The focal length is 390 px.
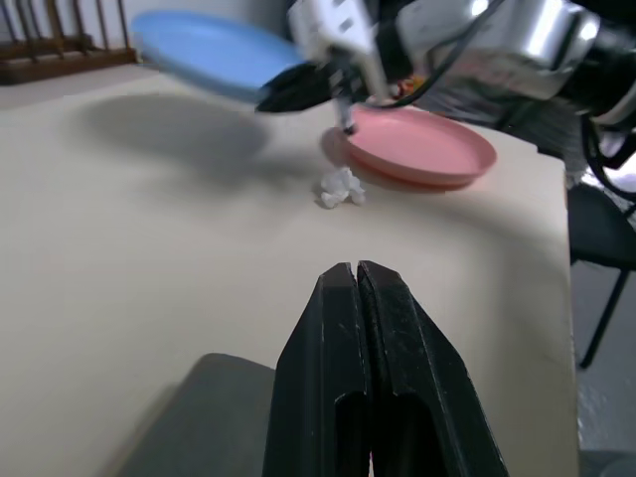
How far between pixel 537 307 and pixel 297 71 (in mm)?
255

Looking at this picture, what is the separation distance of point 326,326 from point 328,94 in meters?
0.270

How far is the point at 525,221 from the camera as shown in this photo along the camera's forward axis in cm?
39.0

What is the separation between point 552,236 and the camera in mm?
374

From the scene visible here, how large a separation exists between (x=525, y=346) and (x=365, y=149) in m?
0.270

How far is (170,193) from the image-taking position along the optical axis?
0.342m

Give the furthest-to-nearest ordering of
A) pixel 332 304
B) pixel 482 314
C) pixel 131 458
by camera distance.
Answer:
pixel 482 314 → pixel 131 458 → pixel 332 304

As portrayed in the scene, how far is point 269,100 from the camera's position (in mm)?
309

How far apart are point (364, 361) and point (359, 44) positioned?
0.247 meters

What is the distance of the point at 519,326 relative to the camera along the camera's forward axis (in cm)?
27.1

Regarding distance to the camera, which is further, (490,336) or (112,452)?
(490,336)

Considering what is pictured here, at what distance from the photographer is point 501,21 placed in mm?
267

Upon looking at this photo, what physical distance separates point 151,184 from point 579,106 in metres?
0.356

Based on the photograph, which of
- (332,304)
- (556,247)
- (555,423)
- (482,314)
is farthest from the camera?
(556,247)

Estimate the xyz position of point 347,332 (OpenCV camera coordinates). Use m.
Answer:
(0.005, 0.016, 0.067)

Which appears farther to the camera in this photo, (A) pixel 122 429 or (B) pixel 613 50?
(B) pixel 613 50

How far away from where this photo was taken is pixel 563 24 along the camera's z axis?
0.265 m

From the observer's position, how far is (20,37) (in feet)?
1.901

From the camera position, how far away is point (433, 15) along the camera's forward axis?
274 mm

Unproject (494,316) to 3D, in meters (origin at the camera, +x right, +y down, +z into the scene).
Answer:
(0.124, 0.054, 0.276)

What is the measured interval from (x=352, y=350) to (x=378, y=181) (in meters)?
0.357

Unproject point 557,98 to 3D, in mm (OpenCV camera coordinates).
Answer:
(183, -108, 296)

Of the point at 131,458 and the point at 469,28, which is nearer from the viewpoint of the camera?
the point at 131,458
